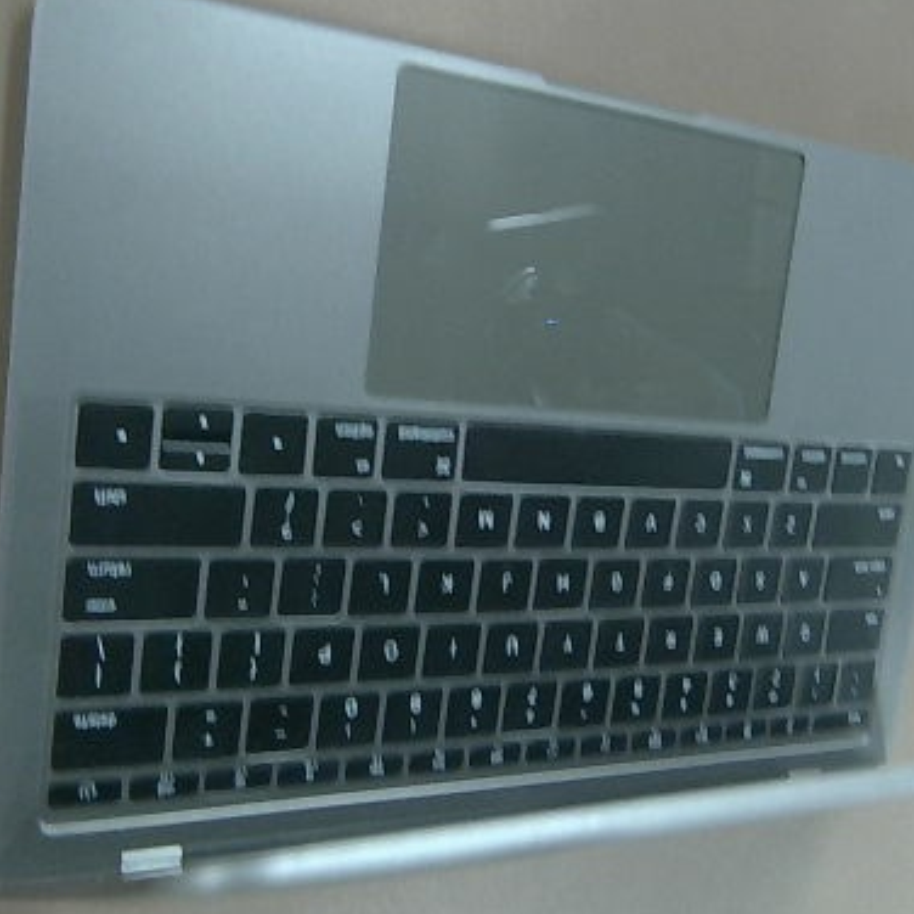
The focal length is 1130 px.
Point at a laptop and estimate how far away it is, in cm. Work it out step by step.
Pixel: (472, 438)
Opposite edges: (456, 832), (509, 68)
Size in the image = √((509 − 456)² + (832 − 68)²) = 766 px
Physical size ≈ 21.7 cm
Distance from the camera = focal length × physical size / size in the image = 1130 × 21.7 / 766 = 32.0 cm
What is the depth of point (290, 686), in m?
0.296
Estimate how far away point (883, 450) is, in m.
0.384
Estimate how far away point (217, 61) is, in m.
0.264
